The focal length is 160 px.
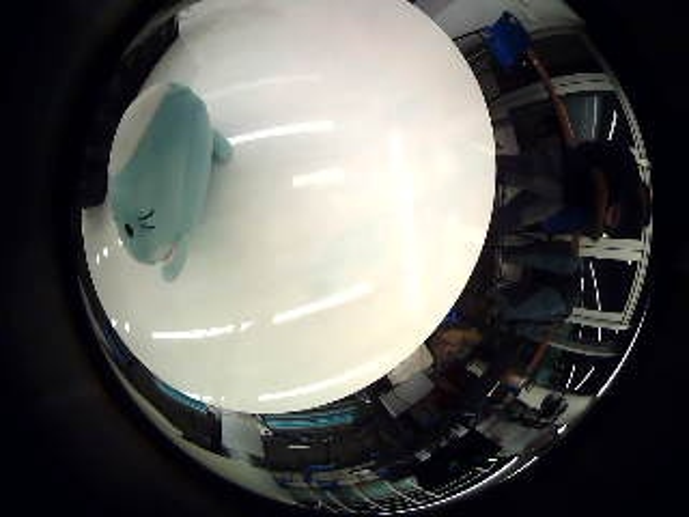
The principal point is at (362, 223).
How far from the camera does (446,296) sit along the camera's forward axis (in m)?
0.23

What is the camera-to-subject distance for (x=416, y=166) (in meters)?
0.19

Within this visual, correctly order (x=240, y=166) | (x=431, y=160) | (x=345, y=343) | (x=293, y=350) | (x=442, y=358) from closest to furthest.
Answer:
(x=240, y=166), (x=293, y=350), (x=345, y=343), (x=431, y=160), (x=442, y=358)

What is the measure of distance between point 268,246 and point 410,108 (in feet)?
0.77

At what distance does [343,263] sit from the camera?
159 millimetres

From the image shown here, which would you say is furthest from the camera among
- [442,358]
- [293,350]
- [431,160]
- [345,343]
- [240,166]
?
[442,358]

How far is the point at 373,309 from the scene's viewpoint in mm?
176

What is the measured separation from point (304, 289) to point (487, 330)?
1.18 meters

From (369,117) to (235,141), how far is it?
0.14 m

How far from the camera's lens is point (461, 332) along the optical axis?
2.485 feet

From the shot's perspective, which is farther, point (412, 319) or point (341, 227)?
point (412, 319)

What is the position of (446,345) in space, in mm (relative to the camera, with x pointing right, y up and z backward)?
(478, -739, -725)

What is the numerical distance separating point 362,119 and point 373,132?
19mm

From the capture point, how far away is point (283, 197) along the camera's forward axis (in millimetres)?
133

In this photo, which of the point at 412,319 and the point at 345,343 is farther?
the point at 412,319

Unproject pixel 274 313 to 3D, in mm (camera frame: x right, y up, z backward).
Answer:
(-91, -92, -132)

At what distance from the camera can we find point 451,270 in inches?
8.94

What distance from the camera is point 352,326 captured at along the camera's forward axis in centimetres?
16.6

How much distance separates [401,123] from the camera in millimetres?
179

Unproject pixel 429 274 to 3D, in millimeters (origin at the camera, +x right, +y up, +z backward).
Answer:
(89, -75, -208)

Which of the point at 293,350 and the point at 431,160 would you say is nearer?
the point at 293,350

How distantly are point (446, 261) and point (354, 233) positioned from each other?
0.503 feet

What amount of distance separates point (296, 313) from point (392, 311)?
11.7cm
